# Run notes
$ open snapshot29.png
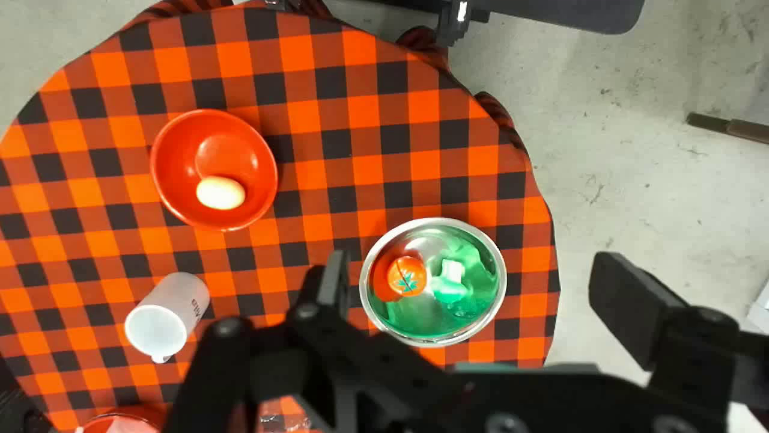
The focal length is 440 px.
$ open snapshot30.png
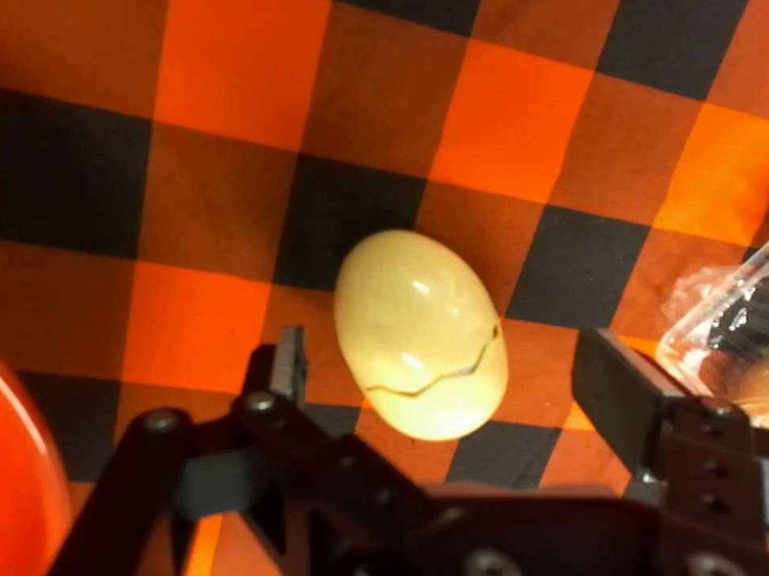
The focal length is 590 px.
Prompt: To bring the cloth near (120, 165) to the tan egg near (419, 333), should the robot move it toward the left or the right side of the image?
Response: Right

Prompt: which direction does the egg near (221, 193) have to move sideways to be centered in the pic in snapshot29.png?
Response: Right

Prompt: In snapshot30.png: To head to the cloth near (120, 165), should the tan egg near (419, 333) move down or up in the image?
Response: Up

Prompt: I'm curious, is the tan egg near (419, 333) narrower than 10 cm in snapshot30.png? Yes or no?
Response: Yes

